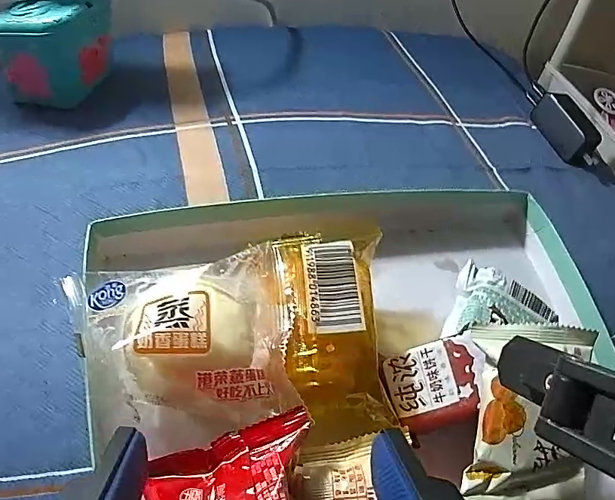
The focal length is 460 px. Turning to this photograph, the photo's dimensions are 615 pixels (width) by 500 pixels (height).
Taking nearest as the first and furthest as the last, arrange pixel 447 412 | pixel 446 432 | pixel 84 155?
pixel 447 412
pixel 446 432
pixel 84 155

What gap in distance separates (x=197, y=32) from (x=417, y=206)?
0.292 meters

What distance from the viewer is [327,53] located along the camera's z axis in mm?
427

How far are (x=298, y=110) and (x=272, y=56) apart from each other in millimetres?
89

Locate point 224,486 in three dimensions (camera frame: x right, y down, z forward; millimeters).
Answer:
(-28, 82, 144)

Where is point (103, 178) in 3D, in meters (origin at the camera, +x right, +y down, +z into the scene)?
(-0.133, -0.051, 0.283)

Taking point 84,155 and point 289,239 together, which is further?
point 84,155

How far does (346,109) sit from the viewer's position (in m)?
0.371

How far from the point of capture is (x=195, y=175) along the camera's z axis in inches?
11.59

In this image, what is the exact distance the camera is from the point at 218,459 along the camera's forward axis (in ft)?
0.518

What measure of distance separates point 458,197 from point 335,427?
0.179 m

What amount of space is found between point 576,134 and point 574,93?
184 millimetres

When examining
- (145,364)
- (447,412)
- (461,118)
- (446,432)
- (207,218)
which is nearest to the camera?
(145,364)

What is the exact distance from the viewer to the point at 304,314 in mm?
197

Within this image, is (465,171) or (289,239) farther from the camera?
(465,171)

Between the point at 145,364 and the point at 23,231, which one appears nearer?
the point at 145,364

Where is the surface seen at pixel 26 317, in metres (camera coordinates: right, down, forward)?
(-0.152, 0.033, 0.217)

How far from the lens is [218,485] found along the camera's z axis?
14.6 cm

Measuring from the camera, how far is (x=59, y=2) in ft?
0.902

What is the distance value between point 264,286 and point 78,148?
0.633 feet

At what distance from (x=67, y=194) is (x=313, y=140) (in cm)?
17.7

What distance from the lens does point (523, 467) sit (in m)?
0.162

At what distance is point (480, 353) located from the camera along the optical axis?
8.00 inches
